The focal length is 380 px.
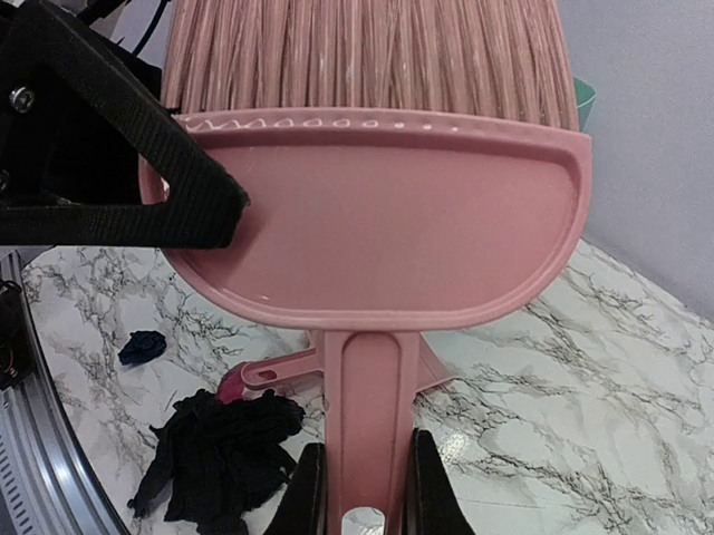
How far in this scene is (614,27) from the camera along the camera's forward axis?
35.5cm

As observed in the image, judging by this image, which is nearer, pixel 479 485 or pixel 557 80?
pixel 557 80

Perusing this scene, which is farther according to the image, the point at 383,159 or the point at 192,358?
the point at 192,358

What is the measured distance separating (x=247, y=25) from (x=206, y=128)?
0.108 ft

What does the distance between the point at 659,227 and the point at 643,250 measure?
5.0 centimetres

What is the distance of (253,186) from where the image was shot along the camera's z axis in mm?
89

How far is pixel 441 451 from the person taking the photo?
0.33 m

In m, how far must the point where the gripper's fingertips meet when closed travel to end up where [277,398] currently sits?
0.28

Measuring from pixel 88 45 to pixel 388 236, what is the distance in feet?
0.28

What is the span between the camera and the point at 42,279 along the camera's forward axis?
1.619ft

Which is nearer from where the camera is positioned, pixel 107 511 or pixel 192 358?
pixel 107 511

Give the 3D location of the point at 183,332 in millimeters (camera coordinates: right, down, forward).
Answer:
(-199, 82, 432)

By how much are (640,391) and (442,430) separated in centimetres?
26.4

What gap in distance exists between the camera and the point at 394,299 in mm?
91

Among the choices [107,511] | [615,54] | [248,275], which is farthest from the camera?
[615,54]

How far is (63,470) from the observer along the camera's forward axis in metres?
0.30

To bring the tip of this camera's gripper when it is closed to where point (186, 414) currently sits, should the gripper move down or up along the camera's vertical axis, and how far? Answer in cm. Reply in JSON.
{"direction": "down", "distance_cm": 9.1}

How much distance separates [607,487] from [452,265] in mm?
386

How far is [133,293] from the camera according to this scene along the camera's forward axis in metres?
0.47

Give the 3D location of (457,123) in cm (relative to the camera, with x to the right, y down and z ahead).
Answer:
(2.6, -3.4, 8.5)

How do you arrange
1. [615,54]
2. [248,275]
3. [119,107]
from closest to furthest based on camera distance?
[119,107]
[248,275]
[615,54]

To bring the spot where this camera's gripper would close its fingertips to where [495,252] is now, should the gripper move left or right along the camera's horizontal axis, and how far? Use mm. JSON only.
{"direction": "right", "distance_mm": 36}

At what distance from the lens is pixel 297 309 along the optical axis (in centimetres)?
9.2

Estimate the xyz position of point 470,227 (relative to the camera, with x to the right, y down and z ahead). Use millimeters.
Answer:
(30, -9, 90)

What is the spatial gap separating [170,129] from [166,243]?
0.03m

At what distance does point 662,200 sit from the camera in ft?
1.40

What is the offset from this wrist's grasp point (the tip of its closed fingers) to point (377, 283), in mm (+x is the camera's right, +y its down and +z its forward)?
(6, -47, -3)
